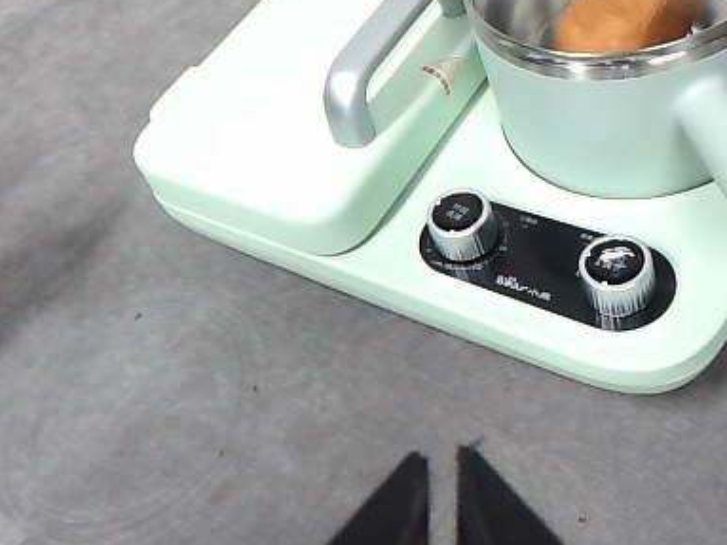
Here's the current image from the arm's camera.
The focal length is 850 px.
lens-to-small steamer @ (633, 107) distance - 36.6 cm.
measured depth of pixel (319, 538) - 42.3 cm.
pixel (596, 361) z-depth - 37.4 cm.
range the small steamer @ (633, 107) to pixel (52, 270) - 41.3 cm.
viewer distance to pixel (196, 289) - 55.3 cm.
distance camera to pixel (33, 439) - 52.0 cm.
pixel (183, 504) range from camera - 46.1 cm.
